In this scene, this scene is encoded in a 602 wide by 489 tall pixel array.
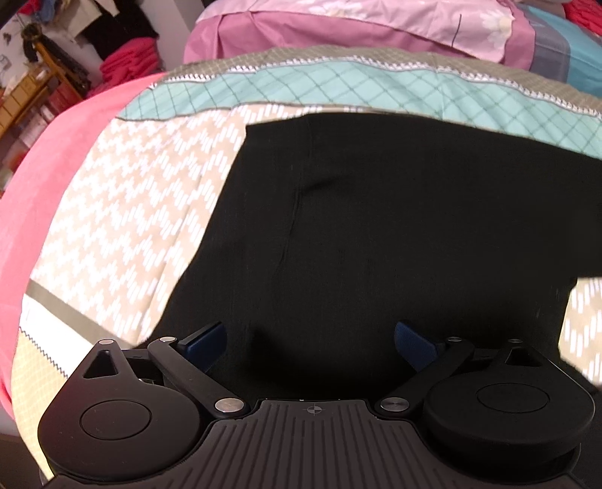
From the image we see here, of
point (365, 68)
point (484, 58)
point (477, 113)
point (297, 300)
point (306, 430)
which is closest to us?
point (306, 430)

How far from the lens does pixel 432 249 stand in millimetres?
179

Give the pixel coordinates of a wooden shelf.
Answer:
(34, 94)

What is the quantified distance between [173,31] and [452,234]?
2006mm

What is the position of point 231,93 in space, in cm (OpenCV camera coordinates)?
(-9.6, -19.4, 28.9)

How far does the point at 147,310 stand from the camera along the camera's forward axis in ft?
0.68

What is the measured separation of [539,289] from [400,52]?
31.5cm

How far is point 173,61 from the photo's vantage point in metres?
1.43

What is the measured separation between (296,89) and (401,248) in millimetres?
209

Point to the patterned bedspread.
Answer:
(124, 226)

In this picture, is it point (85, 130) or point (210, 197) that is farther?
point (85, 130)

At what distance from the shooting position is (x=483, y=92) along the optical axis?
22.4 centimetres

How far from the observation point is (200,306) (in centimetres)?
19.4

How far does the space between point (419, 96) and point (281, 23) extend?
0.63 meters

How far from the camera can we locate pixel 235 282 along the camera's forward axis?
0.20 m

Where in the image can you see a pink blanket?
[57,169]

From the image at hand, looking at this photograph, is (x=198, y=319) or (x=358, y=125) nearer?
(x=198, y=319)

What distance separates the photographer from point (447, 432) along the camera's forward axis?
1.82 inches

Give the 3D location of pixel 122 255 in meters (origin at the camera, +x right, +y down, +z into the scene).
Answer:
(-0.191, 0.002, 0.238)

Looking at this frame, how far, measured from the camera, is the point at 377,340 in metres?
0.16
